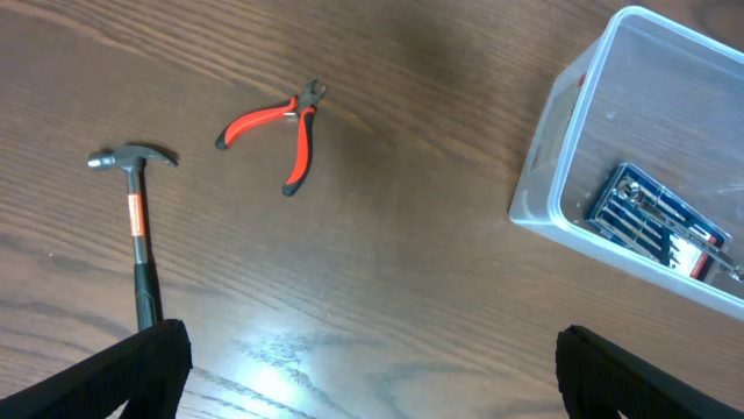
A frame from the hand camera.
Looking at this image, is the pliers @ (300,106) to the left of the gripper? yes
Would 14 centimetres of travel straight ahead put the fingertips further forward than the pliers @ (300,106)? no
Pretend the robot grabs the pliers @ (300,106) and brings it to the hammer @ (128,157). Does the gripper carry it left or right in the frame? left
